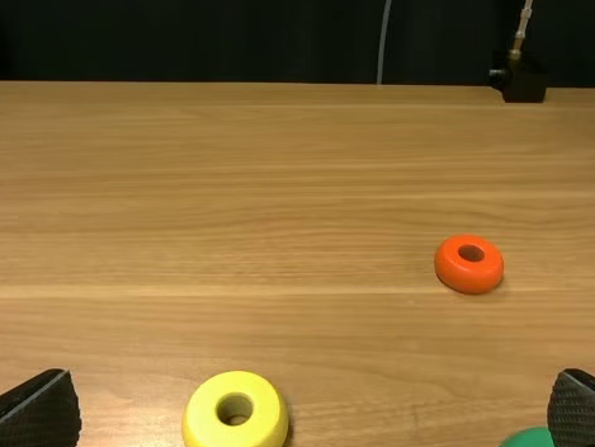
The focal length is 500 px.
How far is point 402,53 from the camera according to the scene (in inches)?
26.01

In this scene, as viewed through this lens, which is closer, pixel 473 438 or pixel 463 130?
pixel 473 438

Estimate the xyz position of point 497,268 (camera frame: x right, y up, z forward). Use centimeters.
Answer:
(12.6, -2.8, 30.9)

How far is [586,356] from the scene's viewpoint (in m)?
0.276

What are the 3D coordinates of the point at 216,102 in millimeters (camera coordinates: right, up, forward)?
(-89, 133, 550)

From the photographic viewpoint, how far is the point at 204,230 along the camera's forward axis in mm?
365

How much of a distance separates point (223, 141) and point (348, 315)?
243 mm

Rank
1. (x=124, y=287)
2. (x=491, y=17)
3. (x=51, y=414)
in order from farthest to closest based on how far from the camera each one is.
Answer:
(x=491, y=17)
(x=124, y=287)
(x=51, y=414)

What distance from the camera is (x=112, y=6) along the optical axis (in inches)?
24.86

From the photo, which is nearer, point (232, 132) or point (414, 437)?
point (414, 437)

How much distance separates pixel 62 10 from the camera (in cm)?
63.5

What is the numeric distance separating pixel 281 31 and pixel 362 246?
1.319ft

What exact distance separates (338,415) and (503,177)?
0.280 m

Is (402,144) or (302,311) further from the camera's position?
(402,144)

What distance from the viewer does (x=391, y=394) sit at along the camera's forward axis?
0.256 m

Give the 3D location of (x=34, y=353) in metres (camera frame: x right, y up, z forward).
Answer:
(-0.145, -0.072, 0.275)

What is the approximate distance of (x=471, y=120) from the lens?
20.59 inches

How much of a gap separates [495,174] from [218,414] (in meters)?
0.324

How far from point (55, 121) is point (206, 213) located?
23.6 cm

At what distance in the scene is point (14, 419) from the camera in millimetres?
68

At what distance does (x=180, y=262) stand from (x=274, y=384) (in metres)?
0.118

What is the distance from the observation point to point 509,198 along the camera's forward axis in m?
0.405

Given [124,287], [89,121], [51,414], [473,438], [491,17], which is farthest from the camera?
[491,17]
